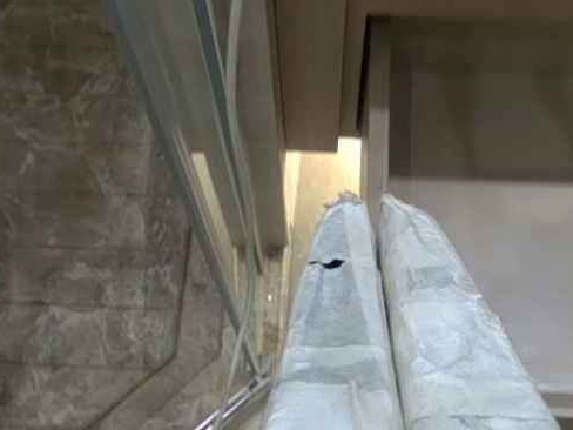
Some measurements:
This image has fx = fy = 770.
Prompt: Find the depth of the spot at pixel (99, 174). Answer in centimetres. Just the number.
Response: 35.7

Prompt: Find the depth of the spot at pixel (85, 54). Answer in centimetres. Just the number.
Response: 38.3

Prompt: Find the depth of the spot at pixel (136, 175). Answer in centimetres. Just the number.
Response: 35.7

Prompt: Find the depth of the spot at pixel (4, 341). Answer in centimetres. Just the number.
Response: 32.5

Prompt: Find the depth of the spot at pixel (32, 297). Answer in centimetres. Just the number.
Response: 33.3

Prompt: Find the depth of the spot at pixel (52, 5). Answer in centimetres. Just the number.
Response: 39.4

